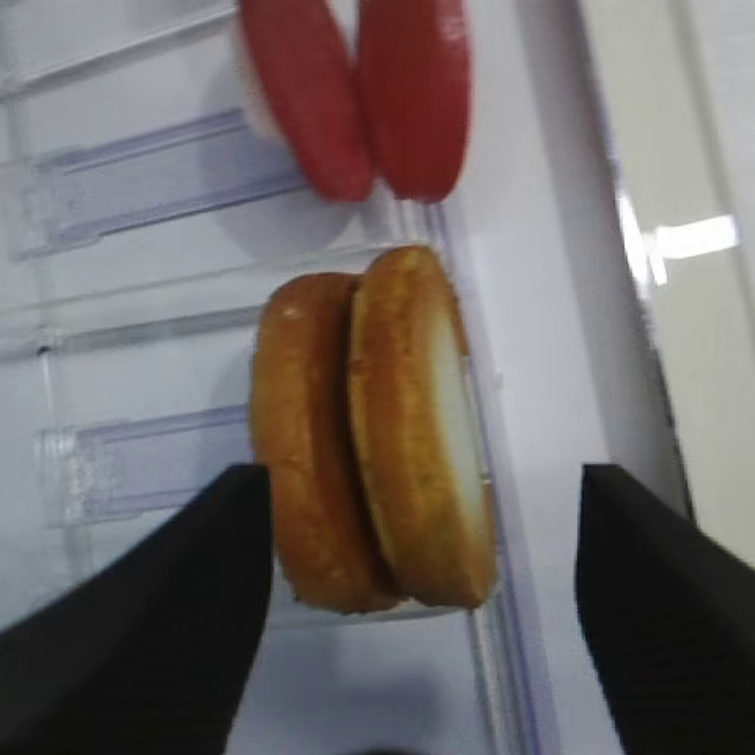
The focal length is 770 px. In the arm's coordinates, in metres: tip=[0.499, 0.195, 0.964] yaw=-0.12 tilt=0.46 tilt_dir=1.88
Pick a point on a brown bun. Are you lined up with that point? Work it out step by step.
Brown bun: pixel (411, 409)
Spot straight below the gripper: (478, 469)
Gap right in the image ≈ -0.012 m
Gap up in the image ≈ 0.016 m
Image right, in the arm's axes = (cos(yaw), sin(yaw)) = (cos(-0.12), sin(-0.12)) = (0.993, -0.120)
Image up, in the arm's axes = (-sin(yaw), cos(yaw)) = (0.120, 0.993)
Move = gap right × image right + gap up × image up = -0.012 × (0.993, -0.120) + 0.016 × (0.120, 0.993) = (-0.010, 0.017) m
New position = tip + move = (0.499, 0.195) + (-0.010, 0.017) = (0.489, 0.212) m
Distance to move = √((-0.010)² + 0.017²) = 0.01972 m
Lined up (within 0.02 m)? 0.01972 < 0.02, so yes
